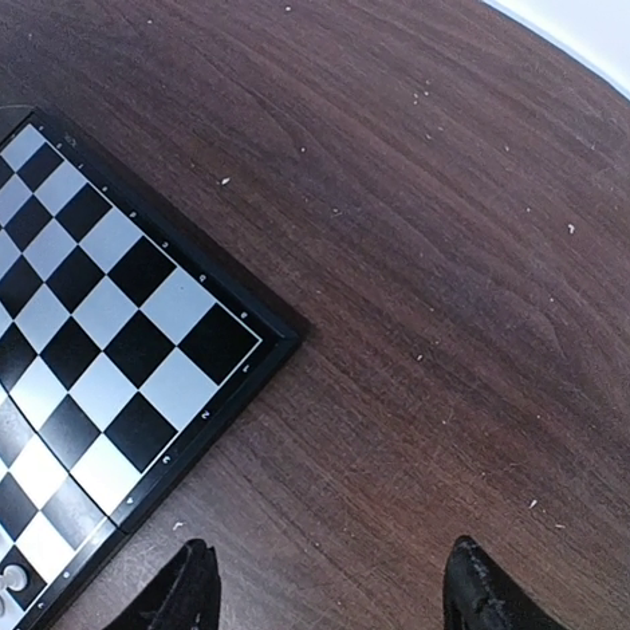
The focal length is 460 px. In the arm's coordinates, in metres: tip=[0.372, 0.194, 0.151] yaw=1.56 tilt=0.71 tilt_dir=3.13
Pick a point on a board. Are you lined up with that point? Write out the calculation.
Board: pixel (103, 349)
Where the gripper would land if it went straight down: (330, 501)
Gap right in the picture ≈ -0.123 m
Gap up in the picture ≈ 0.079 m
Picture right, in the arm's axes = (cos(yaw), sin(yaw)) = (cos(1.56), sin(1.56)) = (0.011, 1.000)
Picture up, in the arm's axes = (-sin(yaw), cos(yaw)) = (-1.000, 0.011)
Move = gap right * picture right + gap up * picture up = -0.123 * (0.011, 1.000) + 0.079 * (-1.000, 0.011) = (-0.080, -0.122) m
New position = tip + move = (0.372, 0.194) + (-0.080, -0.122) = (0.292, 0.072) m
Length of the move = sqrt((-0.080)^2 + (-0.122)^2) = 0.146 m
Lined up (within 0.02 m)? 0.146 >= 0.02, so no
